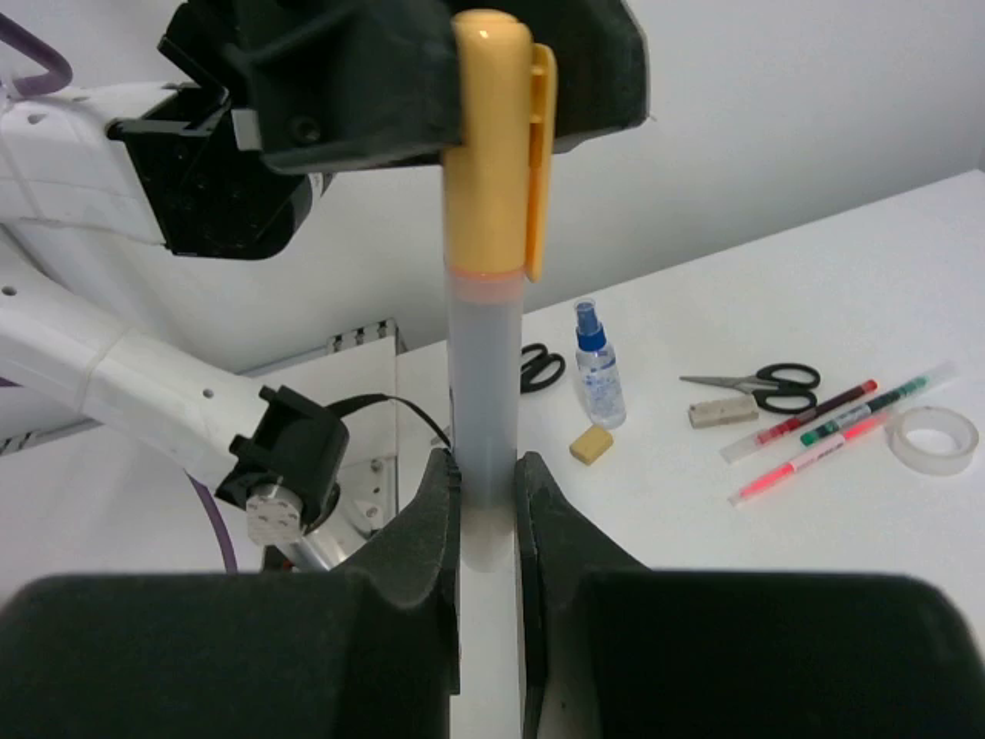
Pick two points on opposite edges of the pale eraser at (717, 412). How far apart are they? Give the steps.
Actual size ≈ 5.4 cm
Edges: (690, 417), (756, 406)
Apparent size = √((756 - 690)² + (417 - 406)²) = 67 px
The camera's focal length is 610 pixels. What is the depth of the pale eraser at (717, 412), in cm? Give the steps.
Depth = focal length · actual size / apparent size = 610 · 5.4 / 67 = 49.2 cm
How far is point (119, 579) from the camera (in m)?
0.034
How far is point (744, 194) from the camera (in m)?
0.745
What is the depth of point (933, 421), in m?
0.443
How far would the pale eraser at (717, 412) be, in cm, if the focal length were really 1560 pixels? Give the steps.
Depth = focal length · actual size / apparent size = 1560 · 5.4 / 67 = 125.7 cm
